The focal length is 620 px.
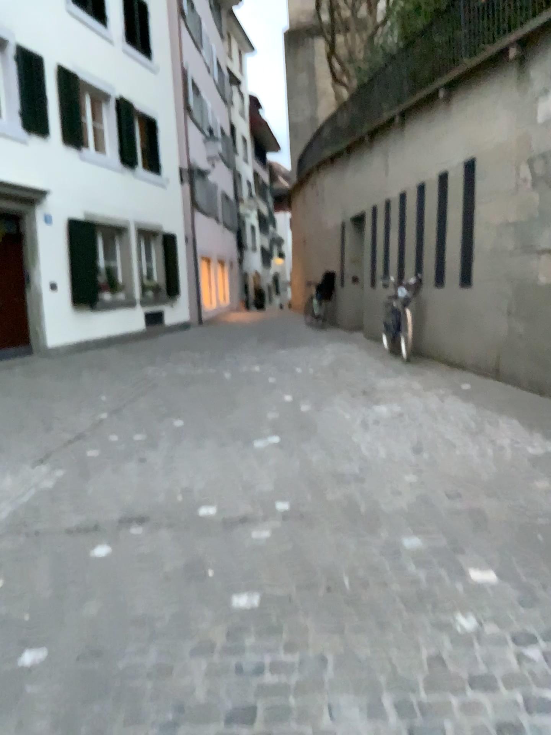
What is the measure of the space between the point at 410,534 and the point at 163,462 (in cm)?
216

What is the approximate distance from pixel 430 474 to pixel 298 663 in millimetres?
1994

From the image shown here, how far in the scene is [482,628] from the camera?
2.17 metres

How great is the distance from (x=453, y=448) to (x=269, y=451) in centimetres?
133

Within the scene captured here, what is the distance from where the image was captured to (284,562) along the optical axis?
2822mm

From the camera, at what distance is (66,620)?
2.47 m

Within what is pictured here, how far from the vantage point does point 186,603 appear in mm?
2525

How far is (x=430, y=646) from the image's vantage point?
2100 millimetres

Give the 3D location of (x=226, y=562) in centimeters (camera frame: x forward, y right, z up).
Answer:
(287, -22, -94)

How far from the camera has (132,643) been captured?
226cm

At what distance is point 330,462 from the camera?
4.25 m

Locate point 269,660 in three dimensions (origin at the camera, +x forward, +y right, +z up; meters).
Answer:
(2.10, -0.02, -1.02)

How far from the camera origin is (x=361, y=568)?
270 centimetres

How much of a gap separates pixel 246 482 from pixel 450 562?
5.27ft

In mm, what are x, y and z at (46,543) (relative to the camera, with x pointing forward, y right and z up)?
(3293, -1216, -975)

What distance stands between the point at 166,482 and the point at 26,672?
1.97 m

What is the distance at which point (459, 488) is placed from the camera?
3545 millimetres
